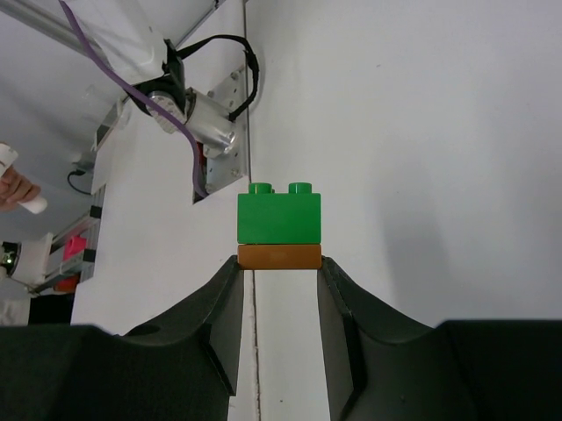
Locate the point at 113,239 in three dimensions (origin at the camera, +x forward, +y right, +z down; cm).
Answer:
(73.7, -37.2, 5.4)

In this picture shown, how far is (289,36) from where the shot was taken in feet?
1.669

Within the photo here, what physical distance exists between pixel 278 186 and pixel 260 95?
16.6 centimetres

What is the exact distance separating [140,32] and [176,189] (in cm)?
28.9

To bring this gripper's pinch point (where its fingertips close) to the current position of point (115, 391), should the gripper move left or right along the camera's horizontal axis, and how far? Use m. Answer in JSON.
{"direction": "left", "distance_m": 0.018}

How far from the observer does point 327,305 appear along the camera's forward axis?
0.114m

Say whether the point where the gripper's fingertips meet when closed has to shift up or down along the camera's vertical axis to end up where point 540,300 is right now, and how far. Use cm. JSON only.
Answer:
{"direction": "down", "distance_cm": 3.8}

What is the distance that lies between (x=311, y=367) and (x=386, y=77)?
0.314m

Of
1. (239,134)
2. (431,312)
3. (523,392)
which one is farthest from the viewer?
(239,134)

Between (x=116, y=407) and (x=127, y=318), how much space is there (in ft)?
2.124

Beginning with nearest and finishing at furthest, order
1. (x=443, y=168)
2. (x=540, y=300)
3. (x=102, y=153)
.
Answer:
(x=540, y=300) < (x=443, y=168) < (x=102, y=153)

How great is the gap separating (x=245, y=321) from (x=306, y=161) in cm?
20.7

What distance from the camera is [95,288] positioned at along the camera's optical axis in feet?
2.426

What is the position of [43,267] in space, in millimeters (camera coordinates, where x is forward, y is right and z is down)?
(937, -669, 144)

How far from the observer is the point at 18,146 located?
1104 millimetres

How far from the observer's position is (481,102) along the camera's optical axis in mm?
297

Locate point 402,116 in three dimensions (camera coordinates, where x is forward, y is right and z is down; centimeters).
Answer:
(34.6, 11.6, -9.9)

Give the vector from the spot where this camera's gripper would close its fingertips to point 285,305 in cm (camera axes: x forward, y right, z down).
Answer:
(23.8, 0.1, 8.0)

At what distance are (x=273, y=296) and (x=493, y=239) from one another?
0.772 feet

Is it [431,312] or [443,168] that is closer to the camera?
[431,312]

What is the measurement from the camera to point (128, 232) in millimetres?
695

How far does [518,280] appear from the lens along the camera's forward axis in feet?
0.814

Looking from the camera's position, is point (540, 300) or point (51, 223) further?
point (51, 223)

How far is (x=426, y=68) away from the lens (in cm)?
34.2

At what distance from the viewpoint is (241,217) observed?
132mm

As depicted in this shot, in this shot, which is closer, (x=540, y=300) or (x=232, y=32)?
(x=540, y=300)

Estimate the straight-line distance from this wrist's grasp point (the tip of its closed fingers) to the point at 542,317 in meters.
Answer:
0.203
